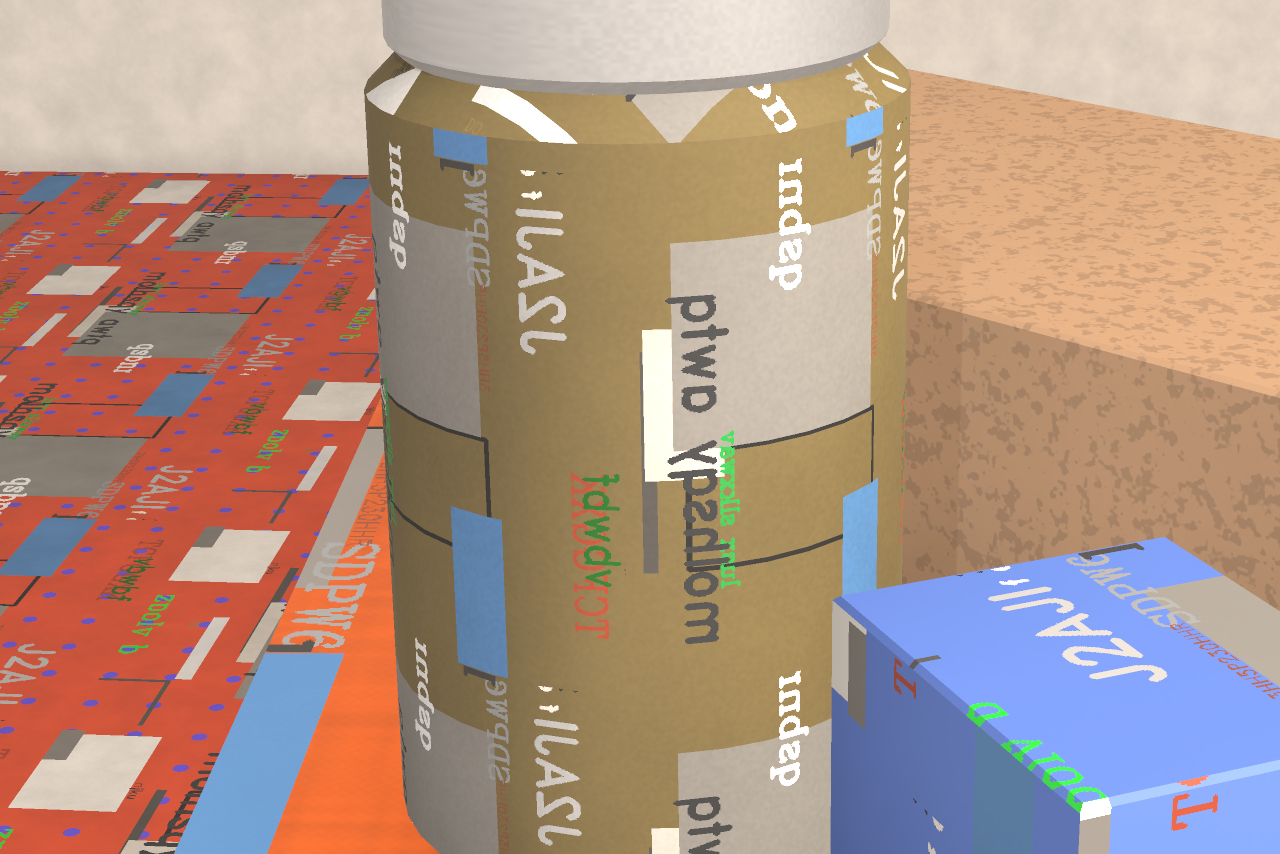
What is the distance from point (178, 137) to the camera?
3410mm

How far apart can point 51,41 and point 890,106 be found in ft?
10.457

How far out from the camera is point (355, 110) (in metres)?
3.370

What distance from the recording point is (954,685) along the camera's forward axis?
1.037ft

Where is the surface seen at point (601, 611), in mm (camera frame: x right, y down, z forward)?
(-5, 24, 337)

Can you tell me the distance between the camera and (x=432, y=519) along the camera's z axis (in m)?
0.347

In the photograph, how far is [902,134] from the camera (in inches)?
13.41

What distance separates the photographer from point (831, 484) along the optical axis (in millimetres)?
341

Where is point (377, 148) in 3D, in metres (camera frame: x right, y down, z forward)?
(-0.034, -0.037, 0.340)

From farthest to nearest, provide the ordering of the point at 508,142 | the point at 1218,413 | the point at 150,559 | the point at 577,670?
1. the point at 150,559
2. the point at 1218,413
3. the point at 577,670
4. the point at 508,142

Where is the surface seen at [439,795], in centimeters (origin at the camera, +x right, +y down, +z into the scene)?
(-2.8, 5.2, 36.3)

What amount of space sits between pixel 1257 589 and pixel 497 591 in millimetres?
120

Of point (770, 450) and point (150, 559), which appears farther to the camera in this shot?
point (150, 559)

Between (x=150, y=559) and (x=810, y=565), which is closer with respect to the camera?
(x=810, y=565)

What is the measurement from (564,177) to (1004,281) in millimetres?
132

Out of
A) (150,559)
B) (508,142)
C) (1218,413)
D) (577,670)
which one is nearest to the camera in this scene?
(508,142)

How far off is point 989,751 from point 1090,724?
0.040 ft

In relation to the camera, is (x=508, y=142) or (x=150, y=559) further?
(x=150, y=559)

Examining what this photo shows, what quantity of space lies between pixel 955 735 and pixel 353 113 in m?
3.118

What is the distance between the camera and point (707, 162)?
1.040 ft

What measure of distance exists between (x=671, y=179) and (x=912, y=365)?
0.392ft

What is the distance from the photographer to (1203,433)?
38.7 cm

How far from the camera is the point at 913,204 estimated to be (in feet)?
1.561
